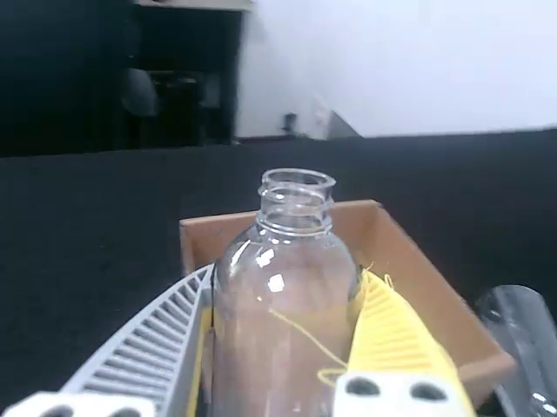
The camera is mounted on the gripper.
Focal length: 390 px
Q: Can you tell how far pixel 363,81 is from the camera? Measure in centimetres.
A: 116.1 centimetres
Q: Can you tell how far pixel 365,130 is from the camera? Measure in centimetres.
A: 114.9 centimetres
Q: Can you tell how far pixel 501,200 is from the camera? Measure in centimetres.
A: 47.6 centimetres
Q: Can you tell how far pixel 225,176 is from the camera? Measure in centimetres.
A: 46.2 centimetres
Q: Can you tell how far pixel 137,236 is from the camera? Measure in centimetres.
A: 36.0 centimetres
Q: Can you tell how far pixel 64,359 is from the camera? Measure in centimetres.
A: 25.3 centimetres
